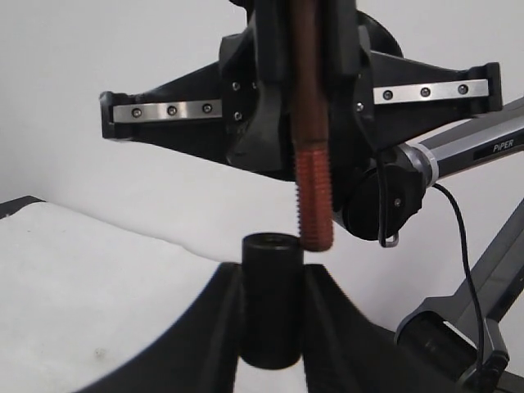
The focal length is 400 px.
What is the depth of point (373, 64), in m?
0.16
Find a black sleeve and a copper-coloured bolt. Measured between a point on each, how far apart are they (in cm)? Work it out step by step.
Black sleeve: at (271, 328), depth: about 10.4 cm
Copper-coloured bolt: at (311, 180), depth: about 10.4 cm
Gap in the image plane: about 3.9 cm
Depth gap = 10.4 - 10.4 = 0.0 cm
Distance = sqrt(gap in the image plane^2 + depth gap^2) = sqrt(3.9^2 + 0.0^2) = 3.9 cm
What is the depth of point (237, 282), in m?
0.10
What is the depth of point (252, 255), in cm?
10.5
